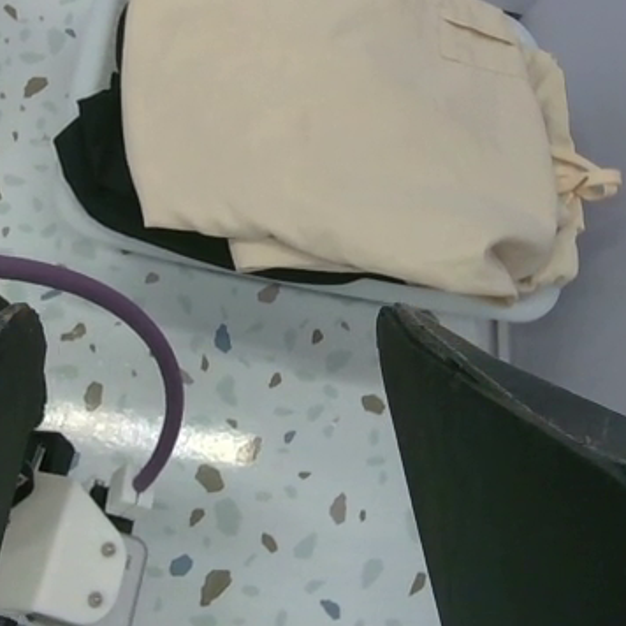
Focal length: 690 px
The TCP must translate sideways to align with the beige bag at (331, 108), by 71 millimetres to the right.
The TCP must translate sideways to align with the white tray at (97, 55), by 79 millimetres to the left.
